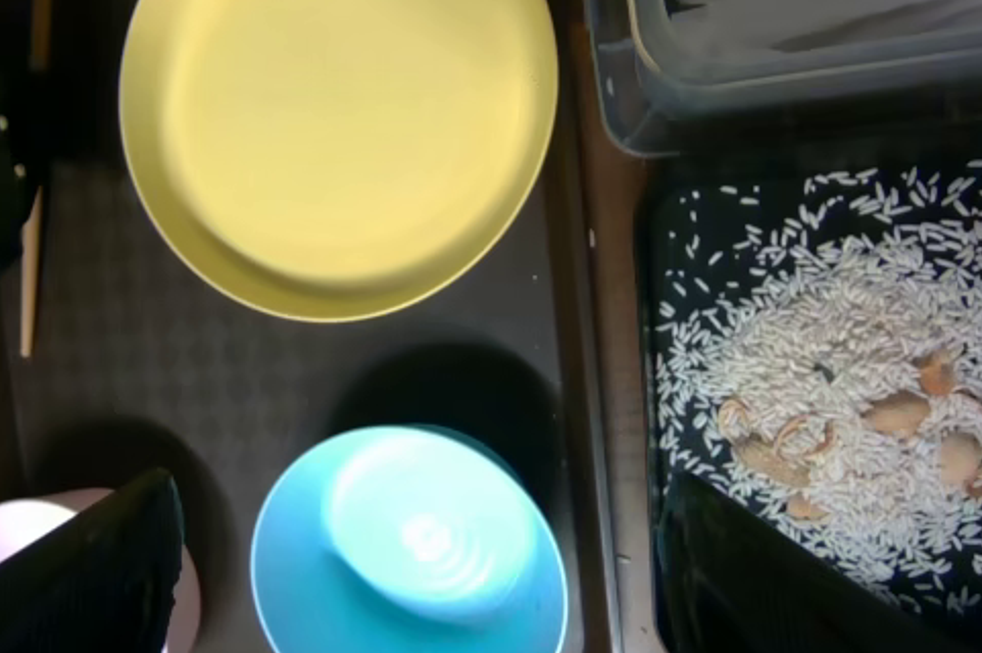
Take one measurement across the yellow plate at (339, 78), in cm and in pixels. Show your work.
Physical size ≈ 18.4 cm
Opposite edges: (121, 123), (552, 123)
Size in the image = 552 − 121 = 431 px
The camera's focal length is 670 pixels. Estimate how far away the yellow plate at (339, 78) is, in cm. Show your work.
Distance = focal length × physical size / size in the image = 670 × 18.4 / 431 = 28.6 cm
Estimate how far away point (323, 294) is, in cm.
28.5
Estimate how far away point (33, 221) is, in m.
0.322
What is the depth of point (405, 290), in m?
0.272
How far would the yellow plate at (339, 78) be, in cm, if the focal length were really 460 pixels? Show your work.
Distance = focal length × physical size / size in the image = 460 × 18.4 / 431 = 19.6 cm
